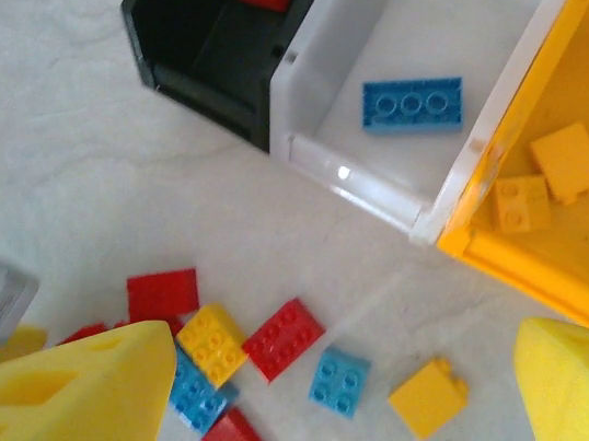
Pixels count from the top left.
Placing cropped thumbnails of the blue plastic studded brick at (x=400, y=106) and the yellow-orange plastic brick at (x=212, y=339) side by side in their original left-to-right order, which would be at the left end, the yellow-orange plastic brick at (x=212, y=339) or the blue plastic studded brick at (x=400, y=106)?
the yellow-orange plastic brick
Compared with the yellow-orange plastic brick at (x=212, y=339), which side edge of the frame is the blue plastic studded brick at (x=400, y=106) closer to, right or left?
right
